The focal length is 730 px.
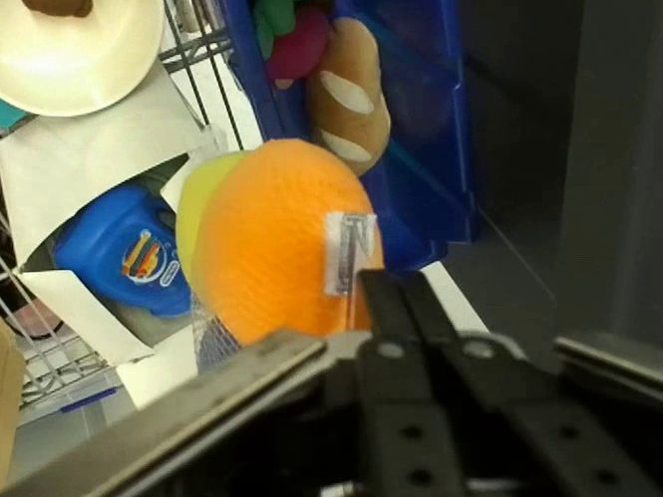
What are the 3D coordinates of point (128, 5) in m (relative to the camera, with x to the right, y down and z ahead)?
(-0.134, -0.160, 0.471)

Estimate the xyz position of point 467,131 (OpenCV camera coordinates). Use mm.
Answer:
(90, -79, 501)

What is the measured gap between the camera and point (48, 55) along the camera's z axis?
45.8cm

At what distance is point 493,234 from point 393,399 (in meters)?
0.47

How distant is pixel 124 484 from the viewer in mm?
89

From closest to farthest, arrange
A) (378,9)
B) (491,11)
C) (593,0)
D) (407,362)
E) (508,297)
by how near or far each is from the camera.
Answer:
(407,362) < (593,0) < (491,11) < (378,9) < (508,297)

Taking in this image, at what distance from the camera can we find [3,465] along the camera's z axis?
0.56m

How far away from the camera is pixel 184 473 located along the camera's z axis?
0.312ft

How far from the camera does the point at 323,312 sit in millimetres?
186

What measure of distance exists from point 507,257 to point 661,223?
182mm

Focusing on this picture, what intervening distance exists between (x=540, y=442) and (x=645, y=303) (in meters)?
0.34

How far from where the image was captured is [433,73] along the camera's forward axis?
0.49 m

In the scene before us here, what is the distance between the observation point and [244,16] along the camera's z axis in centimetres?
38.6

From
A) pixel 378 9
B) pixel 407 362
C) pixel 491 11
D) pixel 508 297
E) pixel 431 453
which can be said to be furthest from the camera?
pixel 508 297

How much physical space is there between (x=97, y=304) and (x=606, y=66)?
30.6 centimetres

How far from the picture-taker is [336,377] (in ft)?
0.41

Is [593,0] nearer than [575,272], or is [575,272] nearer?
[593,0]

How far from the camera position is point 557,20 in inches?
14.30

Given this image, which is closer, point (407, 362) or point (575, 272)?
point (407, 362)

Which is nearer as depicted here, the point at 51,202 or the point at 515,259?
the point at 51,202

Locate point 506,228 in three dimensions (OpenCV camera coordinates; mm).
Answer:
(122, -14, 527)

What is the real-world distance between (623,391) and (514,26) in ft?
1.05

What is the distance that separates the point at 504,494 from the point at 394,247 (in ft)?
1.81
